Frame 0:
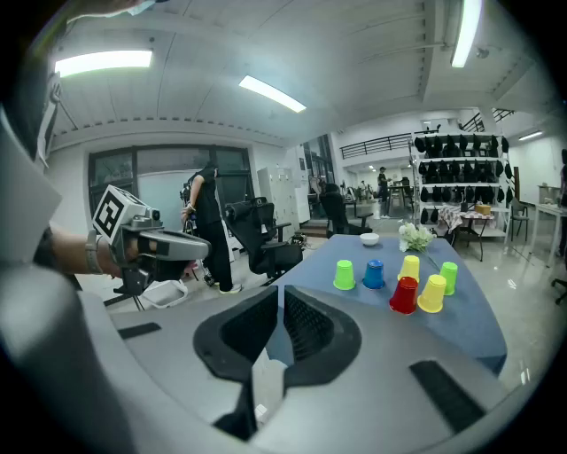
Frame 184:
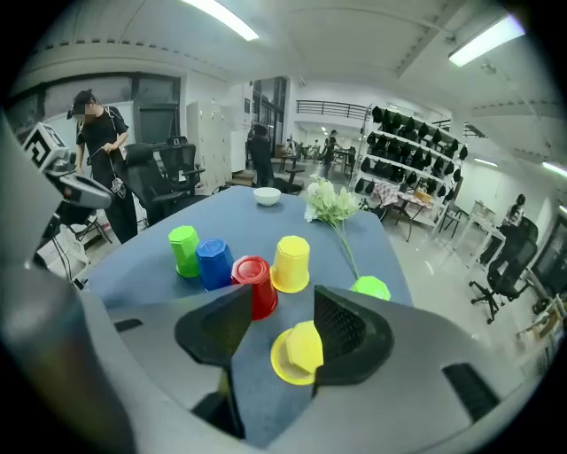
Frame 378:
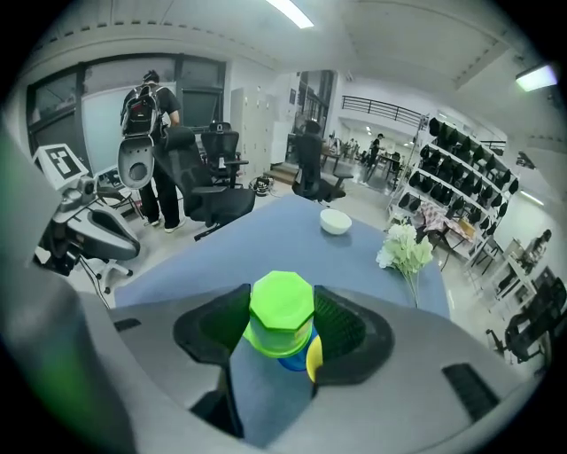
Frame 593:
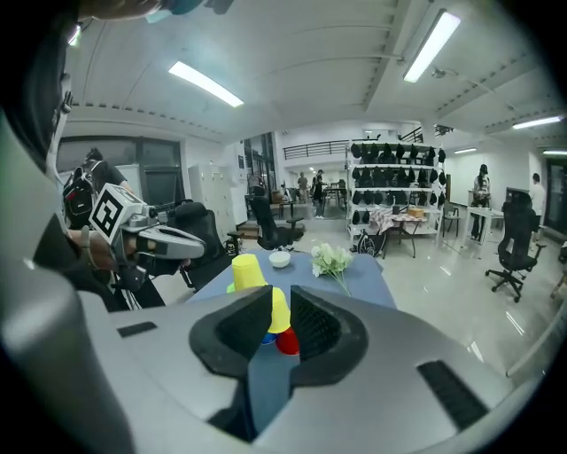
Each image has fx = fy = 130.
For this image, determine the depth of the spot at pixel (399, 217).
148 cm
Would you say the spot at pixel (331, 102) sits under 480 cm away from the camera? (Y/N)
Y
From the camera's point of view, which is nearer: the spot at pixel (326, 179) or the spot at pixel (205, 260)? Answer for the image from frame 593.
the spot at pixel (205, 260)
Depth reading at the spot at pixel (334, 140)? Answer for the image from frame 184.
409 cm
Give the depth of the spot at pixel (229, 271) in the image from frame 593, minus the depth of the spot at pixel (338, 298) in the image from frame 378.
53 cm
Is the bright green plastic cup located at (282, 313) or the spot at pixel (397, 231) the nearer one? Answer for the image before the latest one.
the bright green plastic cup located at (282, 313)
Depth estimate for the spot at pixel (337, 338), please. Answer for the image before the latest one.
6 cm
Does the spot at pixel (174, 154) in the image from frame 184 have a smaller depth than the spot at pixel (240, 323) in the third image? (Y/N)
N
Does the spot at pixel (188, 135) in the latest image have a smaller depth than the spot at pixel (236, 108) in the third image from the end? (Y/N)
Y
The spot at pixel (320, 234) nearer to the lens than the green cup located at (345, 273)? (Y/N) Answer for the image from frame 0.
N
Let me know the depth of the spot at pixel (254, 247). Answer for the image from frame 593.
268 cm
